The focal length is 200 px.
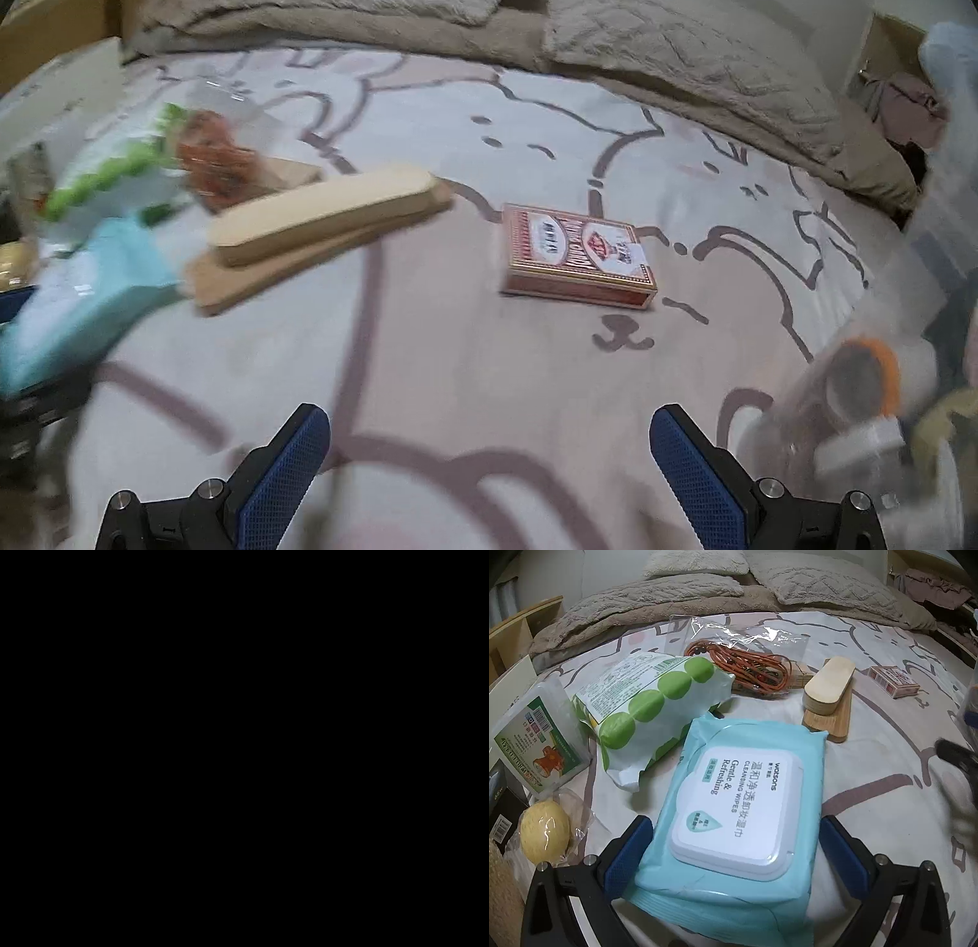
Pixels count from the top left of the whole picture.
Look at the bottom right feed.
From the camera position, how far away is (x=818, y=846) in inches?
3.81

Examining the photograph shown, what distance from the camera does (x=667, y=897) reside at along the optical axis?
2.63 inches

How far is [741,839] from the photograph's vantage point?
79 millimetres

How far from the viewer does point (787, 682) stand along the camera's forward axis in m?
0.19

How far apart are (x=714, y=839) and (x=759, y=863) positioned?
2.2 cm

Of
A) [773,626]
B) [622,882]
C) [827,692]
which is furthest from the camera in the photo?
[773,626]

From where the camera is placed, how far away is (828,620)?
1.316 feet

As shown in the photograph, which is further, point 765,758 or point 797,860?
point 765,758

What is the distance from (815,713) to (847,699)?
5.3 centimetres

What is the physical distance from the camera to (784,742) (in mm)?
119

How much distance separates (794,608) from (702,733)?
63.5 centimetres

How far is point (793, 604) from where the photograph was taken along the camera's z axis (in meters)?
0.51

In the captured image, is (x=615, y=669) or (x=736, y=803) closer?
(x=736, y=803)

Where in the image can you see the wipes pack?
(737,821)

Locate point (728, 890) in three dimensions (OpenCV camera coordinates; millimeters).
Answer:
(-2, 56, 65)

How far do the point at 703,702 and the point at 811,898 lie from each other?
15.6 centimetres

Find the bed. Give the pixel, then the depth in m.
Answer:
(882, 797), 0.110 m

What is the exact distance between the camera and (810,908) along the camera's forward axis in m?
0.07

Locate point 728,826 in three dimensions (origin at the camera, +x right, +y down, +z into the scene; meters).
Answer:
(-0.002, 0.034, 0.083)
